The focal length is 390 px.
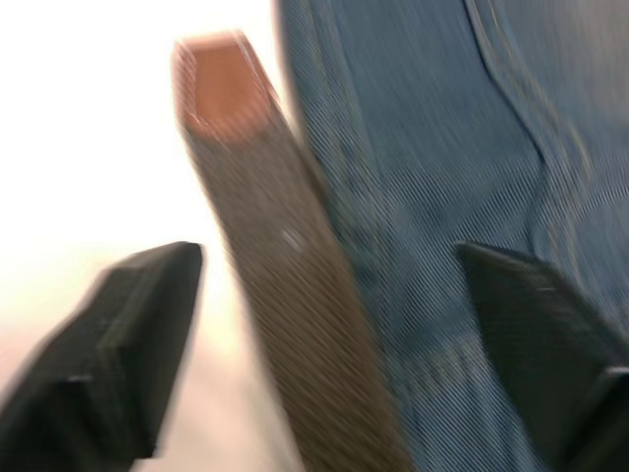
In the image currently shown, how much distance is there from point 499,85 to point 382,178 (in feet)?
0.21

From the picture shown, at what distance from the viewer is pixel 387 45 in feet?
0.51

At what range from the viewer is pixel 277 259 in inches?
4.64

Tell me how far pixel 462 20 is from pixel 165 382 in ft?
0.57

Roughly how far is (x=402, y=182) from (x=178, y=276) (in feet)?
0.29

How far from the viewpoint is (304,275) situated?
0.379 ft

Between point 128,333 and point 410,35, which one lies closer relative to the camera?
point 128,333

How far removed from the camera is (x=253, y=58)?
5.35 inches

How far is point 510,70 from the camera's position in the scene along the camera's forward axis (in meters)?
0.16

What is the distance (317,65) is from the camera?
5.53 inches

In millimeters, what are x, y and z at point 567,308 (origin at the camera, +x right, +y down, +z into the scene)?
(43, 13, 65)

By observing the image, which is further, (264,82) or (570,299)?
(264,82)

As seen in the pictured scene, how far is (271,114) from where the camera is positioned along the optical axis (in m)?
0.13

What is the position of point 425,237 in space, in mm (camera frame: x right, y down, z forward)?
(38, 1, 133)

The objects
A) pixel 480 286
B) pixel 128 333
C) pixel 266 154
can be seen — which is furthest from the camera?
pixel 266 154

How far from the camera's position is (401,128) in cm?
14.6

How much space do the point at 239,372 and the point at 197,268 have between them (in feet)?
0.11

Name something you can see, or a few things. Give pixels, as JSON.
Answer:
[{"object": "braided belt", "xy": [295, 305]}]
